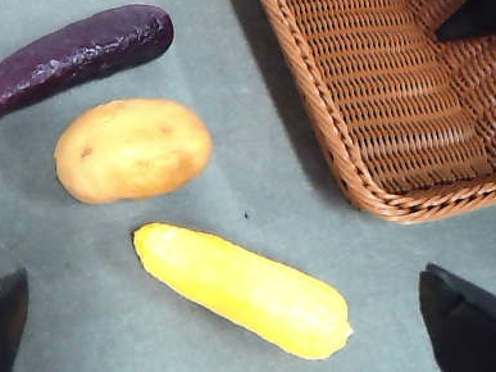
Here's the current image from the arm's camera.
Q1. What about the eggplant, within 36 centimeters of the jaw tips?
A1. yes

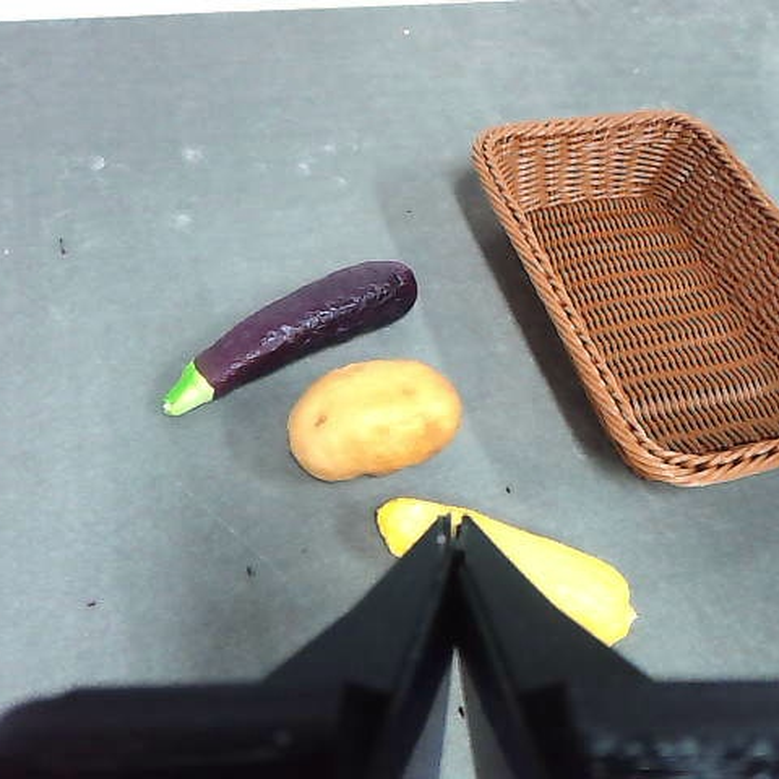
Q2. What about the brown-orange potato, within 10 centimeters of the jaw tips?
A2. no

